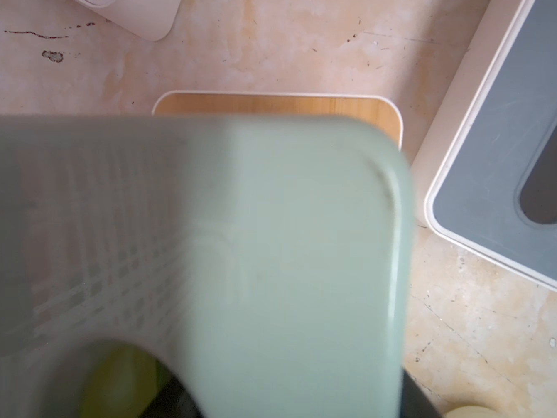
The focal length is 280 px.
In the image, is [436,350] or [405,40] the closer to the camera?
[405,40]

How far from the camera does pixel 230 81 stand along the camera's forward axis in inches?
9.20

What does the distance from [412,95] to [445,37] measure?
0.147 feet

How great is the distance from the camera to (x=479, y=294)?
0.231 metres

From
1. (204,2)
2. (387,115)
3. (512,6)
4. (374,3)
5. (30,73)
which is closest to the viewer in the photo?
(387,115)

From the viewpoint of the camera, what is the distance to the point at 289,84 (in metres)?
0.226

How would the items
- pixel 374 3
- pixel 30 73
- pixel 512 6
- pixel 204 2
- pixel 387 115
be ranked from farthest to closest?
pixel 30 73 → pixel 204 2 → pixel 374 3 → pixel 512 6 → pixel 387 115

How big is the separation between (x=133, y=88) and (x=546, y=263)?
0.329 metres

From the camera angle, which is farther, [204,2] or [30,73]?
[30,73]

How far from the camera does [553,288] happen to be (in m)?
0.165

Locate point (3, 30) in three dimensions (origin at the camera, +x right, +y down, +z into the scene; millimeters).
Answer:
(-253, -155, 260)

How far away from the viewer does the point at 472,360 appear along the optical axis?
9.51 inches

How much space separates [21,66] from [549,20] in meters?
0.405

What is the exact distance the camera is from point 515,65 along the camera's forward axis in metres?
0.147

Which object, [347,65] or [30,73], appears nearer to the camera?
[347,65]

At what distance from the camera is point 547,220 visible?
0.160m

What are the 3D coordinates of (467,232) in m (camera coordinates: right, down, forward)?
(0.116, 0.013, 0.168)

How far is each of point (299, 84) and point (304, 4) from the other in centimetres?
5.7

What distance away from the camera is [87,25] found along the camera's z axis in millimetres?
246

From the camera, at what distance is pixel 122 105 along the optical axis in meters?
0.253

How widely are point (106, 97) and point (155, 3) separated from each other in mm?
94

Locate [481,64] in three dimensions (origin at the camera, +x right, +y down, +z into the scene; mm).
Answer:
(123, -82, 162)

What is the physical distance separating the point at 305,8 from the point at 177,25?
0.108 metres
